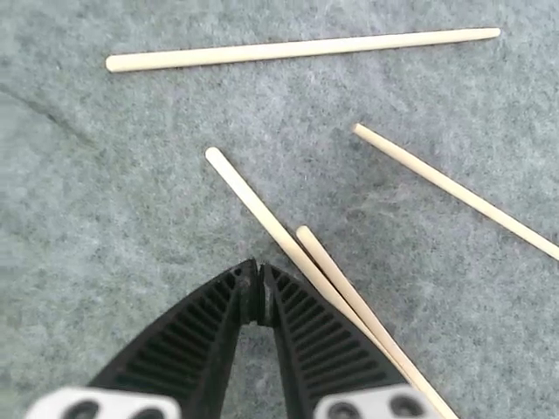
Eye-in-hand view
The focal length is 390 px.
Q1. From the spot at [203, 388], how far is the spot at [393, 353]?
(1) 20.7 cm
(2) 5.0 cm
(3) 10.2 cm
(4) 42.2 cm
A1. (3)

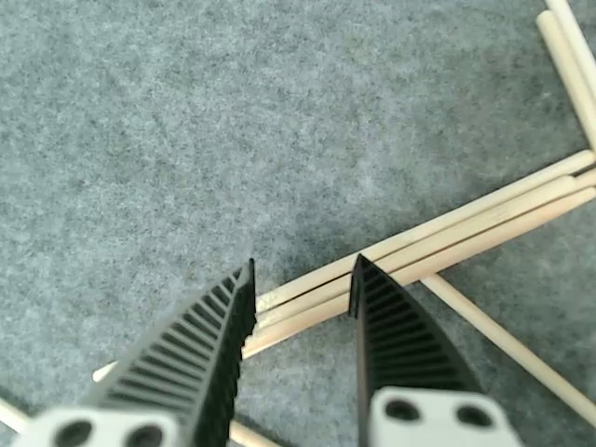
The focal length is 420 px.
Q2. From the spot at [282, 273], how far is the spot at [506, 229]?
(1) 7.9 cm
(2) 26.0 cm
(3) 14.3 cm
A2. (1)

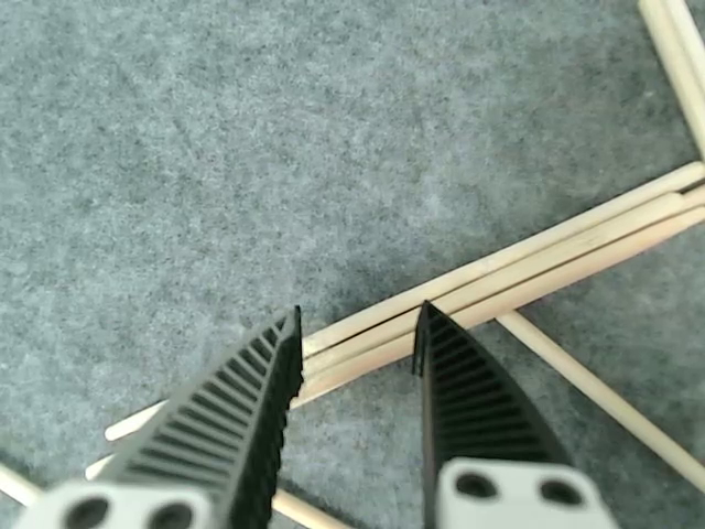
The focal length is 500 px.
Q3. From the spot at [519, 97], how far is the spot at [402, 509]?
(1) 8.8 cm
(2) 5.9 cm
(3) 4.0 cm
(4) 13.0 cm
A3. (4)

